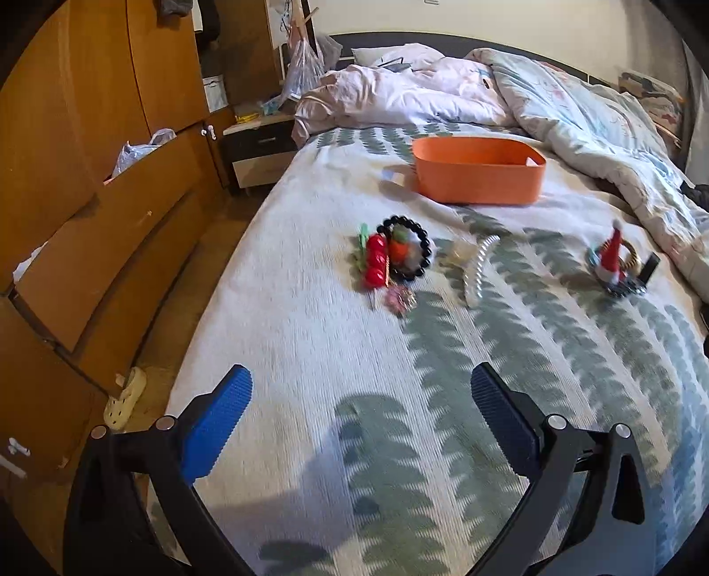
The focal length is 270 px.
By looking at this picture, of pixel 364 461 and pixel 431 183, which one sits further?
pixel 431 183

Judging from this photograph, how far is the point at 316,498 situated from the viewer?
4.89 inches

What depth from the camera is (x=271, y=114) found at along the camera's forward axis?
118.7 cm

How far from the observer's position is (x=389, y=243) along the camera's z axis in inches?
10.14

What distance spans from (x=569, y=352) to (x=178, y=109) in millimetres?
1438

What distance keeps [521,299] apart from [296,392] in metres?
0.214

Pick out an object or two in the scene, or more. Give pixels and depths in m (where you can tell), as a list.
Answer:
- red bead clip [375, 262]: 0.239 m
- pink sparkly trinket [399, 300]: 0.232 m
- black bead bracelet [404, 247]

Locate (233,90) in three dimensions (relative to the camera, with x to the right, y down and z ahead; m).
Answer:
(-0.746, -1.207, 1.215)

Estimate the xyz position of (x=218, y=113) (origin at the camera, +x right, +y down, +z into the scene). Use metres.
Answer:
(-0.773, -0.985, 1.160)

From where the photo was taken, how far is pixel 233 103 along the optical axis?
4.216 ft

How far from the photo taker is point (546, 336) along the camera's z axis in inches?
7.45

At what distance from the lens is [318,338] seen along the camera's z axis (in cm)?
20.8

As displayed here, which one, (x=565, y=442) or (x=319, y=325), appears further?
(x=319, y=325)

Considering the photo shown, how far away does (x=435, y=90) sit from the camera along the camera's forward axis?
0.670m

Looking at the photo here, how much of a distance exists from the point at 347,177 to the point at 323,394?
353 millimetres

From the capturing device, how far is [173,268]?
2.700 feet

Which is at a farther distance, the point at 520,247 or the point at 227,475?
the point at 520,247

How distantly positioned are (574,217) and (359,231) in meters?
0.329
